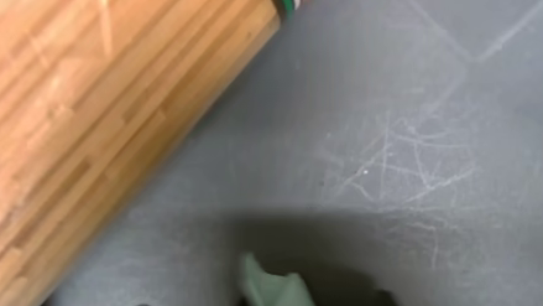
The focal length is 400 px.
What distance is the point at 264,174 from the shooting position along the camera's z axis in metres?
0.10

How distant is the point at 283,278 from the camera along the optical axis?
9.9cm

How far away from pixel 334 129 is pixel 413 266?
38 mm

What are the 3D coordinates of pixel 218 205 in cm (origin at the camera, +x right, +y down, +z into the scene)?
(-1.2, 1.2, 9.6)

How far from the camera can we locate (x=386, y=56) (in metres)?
0.09

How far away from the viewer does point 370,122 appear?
92 millimetres

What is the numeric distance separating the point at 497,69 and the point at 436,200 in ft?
0.11

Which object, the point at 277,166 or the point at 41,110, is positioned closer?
the point at 41,110

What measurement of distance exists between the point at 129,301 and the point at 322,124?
0.06 meters

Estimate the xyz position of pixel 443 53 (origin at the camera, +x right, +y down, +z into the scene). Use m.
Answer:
(0.039, -0.022, 0.089)

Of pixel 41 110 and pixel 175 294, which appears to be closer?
pixel 41 110

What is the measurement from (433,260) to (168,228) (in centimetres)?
6.4

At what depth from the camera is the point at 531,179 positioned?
0.09 meters

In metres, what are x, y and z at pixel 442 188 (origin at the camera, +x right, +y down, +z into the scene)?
(0.040, 0.008, 0.091)

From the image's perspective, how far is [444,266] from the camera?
0.301ft

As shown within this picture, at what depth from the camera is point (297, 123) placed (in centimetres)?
9.3

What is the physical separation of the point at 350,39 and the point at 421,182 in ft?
0.12

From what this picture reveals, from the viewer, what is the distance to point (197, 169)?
96 millimetres

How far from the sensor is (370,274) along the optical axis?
95 mm

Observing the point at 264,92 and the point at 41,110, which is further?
the point at 264,92
